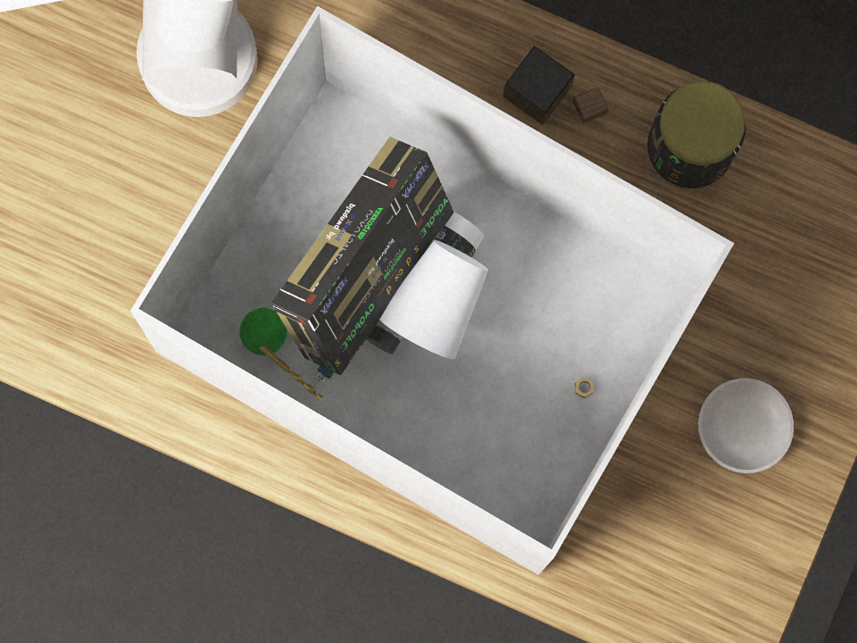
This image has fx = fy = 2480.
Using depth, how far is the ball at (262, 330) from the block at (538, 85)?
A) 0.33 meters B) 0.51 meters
A)
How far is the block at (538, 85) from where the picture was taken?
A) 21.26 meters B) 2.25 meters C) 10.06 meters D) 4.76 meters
B)
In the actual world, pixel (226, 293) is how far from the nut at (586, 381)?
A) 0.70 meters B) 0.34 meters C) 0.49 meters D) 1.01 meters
B)
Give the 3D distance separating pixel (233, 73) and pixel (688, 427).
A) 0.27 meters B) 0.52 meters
B)
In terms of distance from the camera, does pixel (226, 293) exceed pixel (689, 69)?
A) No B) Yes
A)
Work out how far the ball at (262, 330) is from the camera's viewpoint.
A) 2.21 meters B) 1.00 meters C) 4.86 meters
A)
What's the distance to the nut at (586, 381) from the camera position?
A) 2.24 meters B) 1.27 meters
A)
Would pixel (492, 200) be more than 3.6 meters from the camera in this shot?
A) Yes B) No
B)
